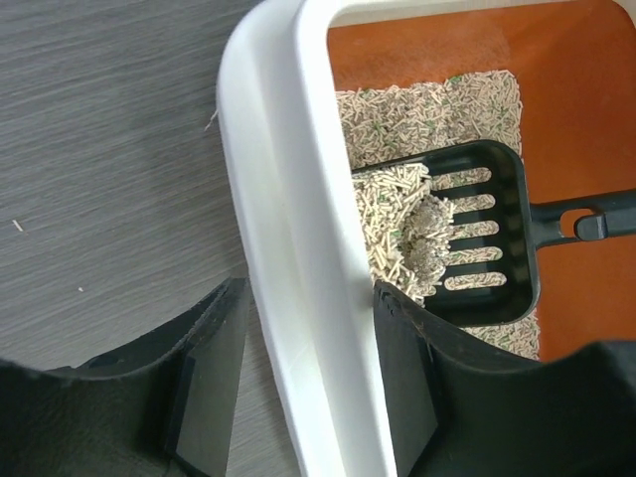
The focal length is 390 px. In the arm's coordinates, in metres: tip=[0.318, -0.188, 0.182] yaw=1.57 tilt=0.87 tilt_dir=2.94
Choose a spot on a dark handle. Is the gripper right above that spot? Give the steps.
Dark handle: at (612, 219)
Going straight down, the gripper lands at: (302, 283)
Error right in the image ≈ 0.147 m
Error up in the image ≈ 0.027 m
Image right, in the arm's axes = (cos(yaw), sin(yaw)) = (cos(1.57), sin(1.57)) = (0.001, 1.000)
Image up, in the arm's axes = (-sin(yaw), cos(yaw)) = (-1.000, 0.001)
Move = error right × image right + error up × image up = 0.147 × (0.001, 1.000) + 0.027 × (-1.000, 0.001) = (-0.027, 0.147) m
Goal = tip + move = (0.318, -0.188) + (-0.027, 0.147) = (0.291, -0.041) m
Distance to move = √((-0.027)² + 0.147²) = 0.149 m
Lined up (within 0.02 m)? 0.149 ≥ 0.02, so no
